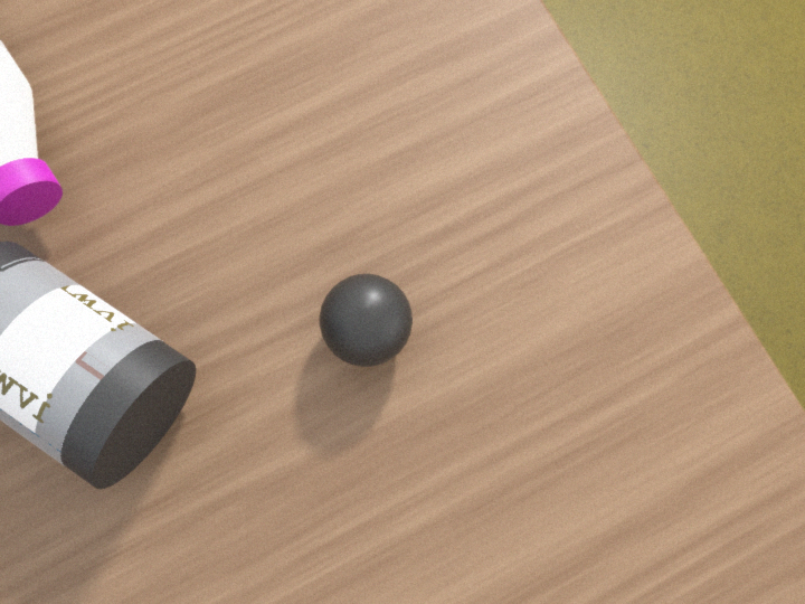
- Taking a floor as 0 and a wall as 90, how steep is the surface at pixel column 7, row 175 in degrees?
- 5 degrees
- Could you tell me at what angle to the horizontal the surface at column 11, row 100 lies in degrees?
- 63 degrees
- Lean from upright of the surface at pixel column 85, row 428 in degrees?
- 68 degrees
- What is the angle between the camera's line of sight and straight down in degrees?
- 14 degrees
